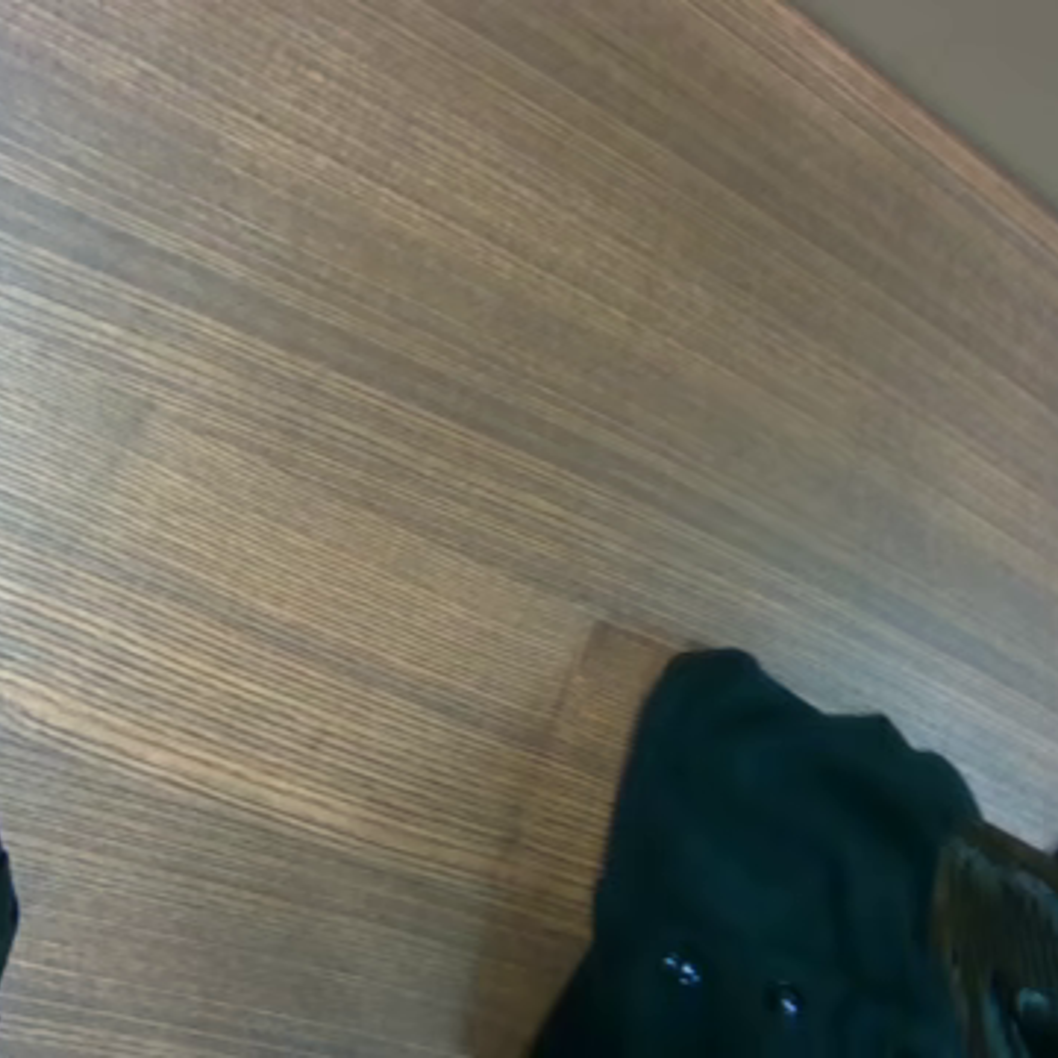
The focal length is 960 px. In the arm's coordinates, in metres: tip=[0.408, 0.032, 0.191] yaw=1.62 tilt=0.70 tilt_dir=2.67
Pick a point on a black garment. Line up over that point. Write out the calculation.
Black garment: at (756, 956)
Going straight down, the gripper lands at: (207, 730)
Error right in the image ≈ 0.193 m
Error up in the image ≈ -0.083 m
Image right, in the arm's axes = (cos(yaw), sin(yaw)) = (cos(1.62), sin(1.62)) = (-0.049, 0.999)
Image up, in the arm's axes = (-sin(yaw), cos(yaw)) = (-0.999, -0.049)
Move = error right × image right + error up × image up = 0.193 × (-0.049, 0.999) + (-0.083) × (-0.999, -0.049) = (0.073, 0.197) m
Goal = tip + move = (0.408, 0.032) + (0.073, 0.197) = (0.481, 0.229) m
Distance to move = √(0.073² + 0.197²) = 0.210 m
Lined up to begin with (within 0.02 m)? 0.210 ≥ 0.02, so no
